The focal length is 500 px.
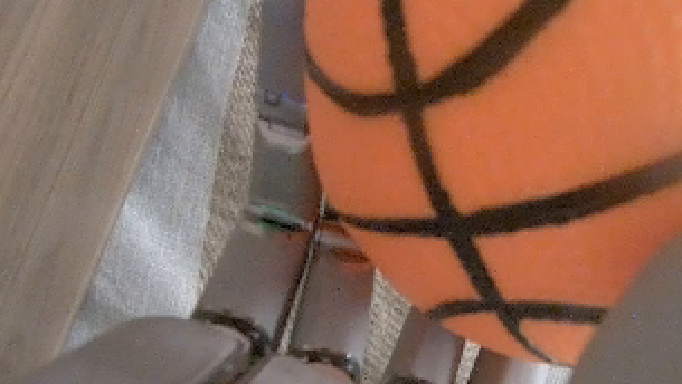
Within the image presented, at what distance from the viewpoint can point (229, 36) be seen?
0.371 meters

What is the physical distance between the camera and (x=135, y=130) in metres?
0.334

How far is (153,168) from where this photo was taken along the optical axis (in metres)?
0.367

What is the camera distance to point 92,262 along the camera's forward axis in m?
0.334

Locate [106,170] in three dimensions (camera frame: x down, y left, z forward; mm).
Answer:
(-8, 125, 319)

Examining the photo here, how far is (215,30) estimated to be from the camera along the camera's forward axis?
37.0 cm

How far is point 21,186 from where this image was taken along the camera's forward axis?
0.257 m

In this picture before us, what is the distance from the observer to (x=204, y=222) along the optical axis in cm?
36.8

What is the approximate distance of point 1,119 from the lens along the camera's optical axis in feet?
0.770

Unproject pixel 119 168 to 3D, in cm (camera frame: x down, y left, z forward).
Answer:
(-0.9, 12.2, 33.1)

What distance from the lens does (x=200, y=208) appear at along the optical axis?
14.49 inches
